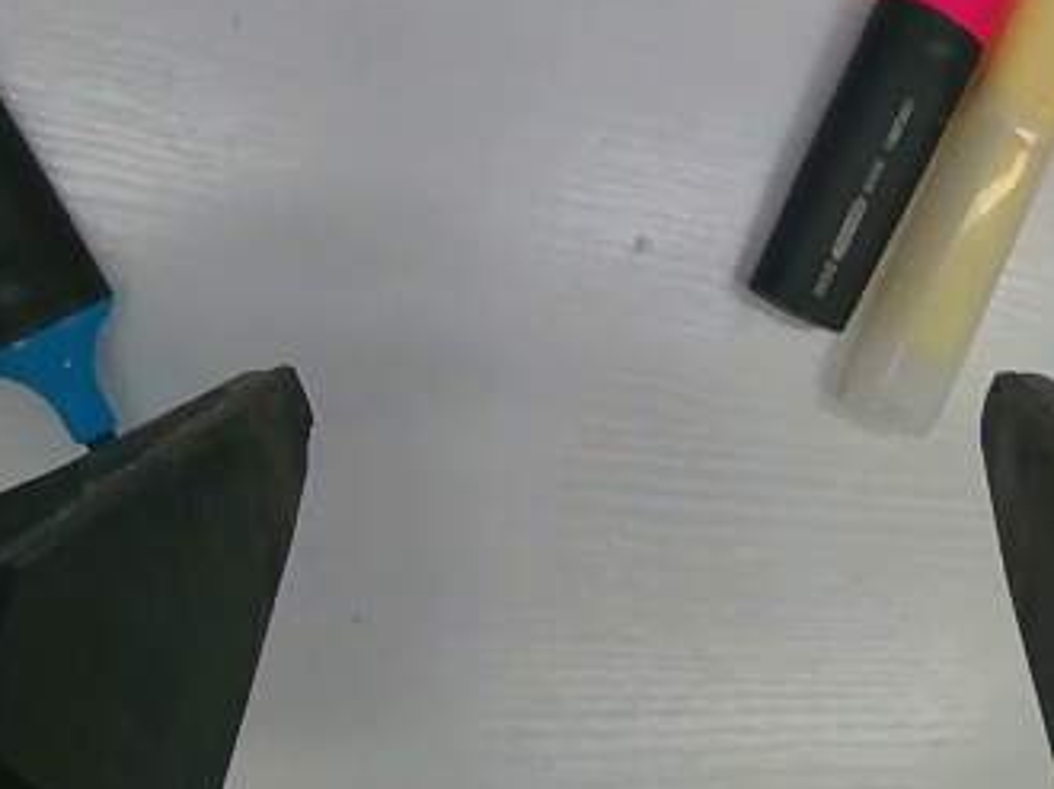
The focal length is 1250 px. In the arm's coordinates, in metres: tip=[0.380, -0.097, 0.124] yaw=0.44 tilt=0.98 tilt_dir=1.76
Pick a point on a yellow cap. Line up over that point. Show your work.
Yellow cap: at (1036, 71)
Going straight down, the gripper lands at: (470, 360)
Error right in the image ≈ 0.124 m
Error up in the image ≈ 0.063 m
Image right, in the arm's axes = (cos(yaw), sin(yaw)) = (cos(0.44), sin(0.44)) = (0.905, 0.426)
Image up, in the arm's axes = (-sin(yaw), cos(yaw)) = (-0.426, 0.905)
Move = error right × image right + error up × image up = 0.124 × (0.905, 0.426) + 0.063 × (-0.426, 0.905) = (0.085, 0.110) m
Target = tip + move = (0.380, -0.097) + (0.085, 0.110) = (0.465, 0.013) m
Length of the move = √(0.085² + 0.110²) = 0.139 m
Lined up already (within 0.02 m)? 0.139 ≥ 0.02, so no
